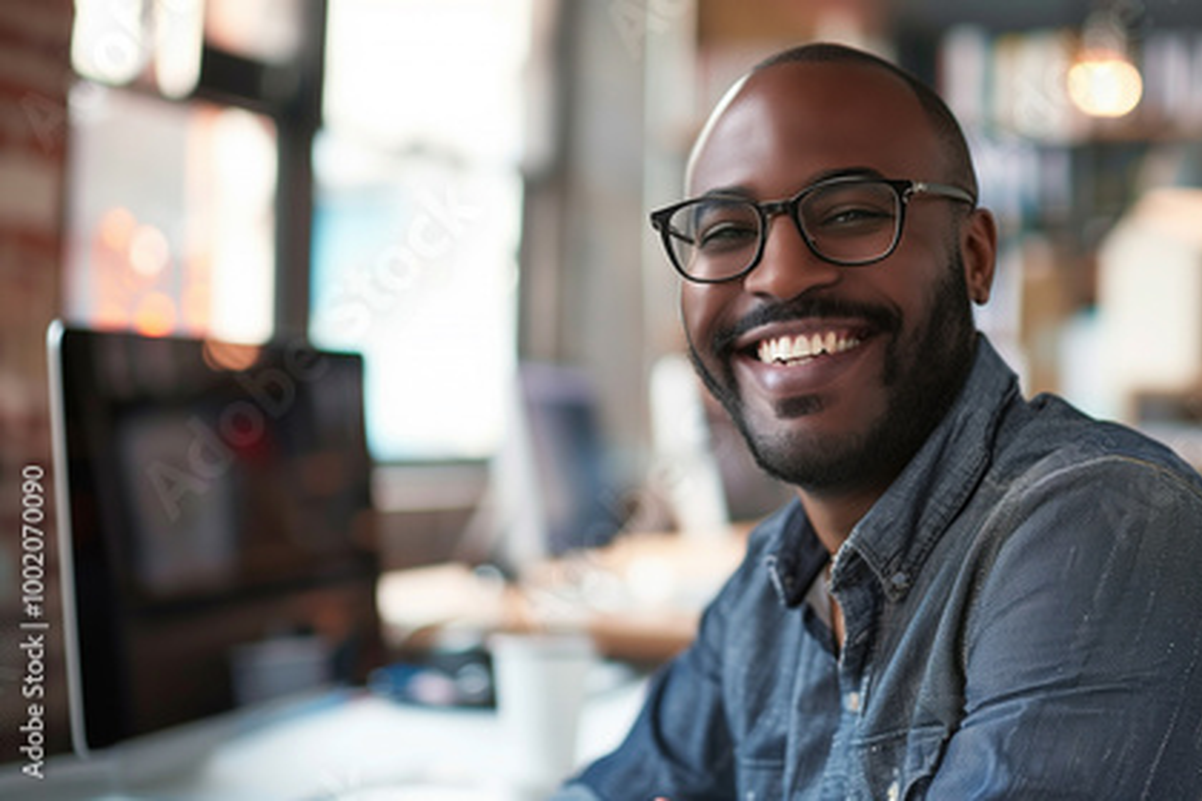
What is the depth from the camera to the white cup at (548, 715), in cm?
140.4
